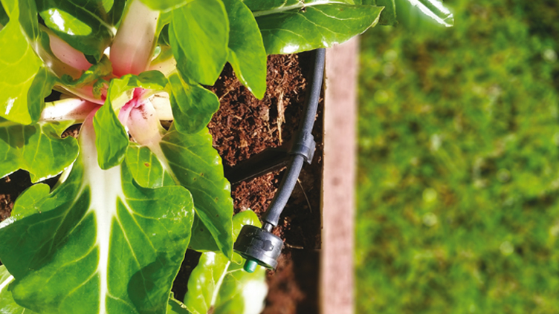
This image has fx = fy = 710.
(1) open gripper how much for the black nozzle @ (258, 247) in cm? No need to be exact. Spell it out.
Solution: Two centimetres
(2) How much distance lies between the black nozzle @ (258, 247) and the black irrigation tube @ (297, 154), point to point in cm? No need to be exact. Spell it out.
Solution: Four centimetres
(3) Estimate the camera's range to the black irrigation tube @ (297, 154). [cm] No need to be exact. Spell it out.
Solution: Thirty centimetres
(4) How far does the camera sit from the black nozzle @ (258, 247) in cm? No need to be exact. Spell it out.
Solution: Twenty-nine centimetres
